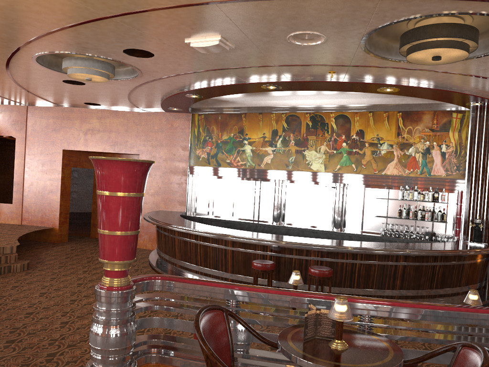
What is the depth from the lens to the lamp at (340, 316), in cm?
217.7
